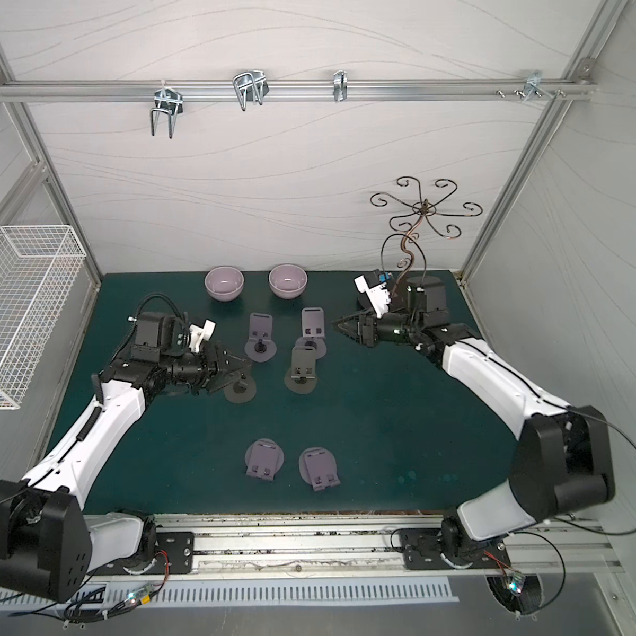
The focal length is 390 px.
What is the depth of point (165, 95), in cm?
79.4
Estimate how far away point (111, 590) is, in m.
0.716
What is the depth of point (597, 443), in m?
0.452
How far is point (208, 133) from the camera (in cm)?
92.1
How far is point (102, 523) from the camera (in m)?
0.557
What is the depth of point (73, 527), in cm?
41.0
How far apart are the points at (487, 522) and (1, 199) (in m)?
1.095
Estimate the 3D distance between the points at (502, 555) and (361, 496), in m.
0.273
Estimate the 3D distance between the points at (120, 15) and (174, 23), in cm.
10.5
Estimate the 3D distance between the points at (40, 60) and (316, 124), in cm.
60.0
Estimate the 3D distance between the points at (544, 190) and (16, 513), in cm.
119.4
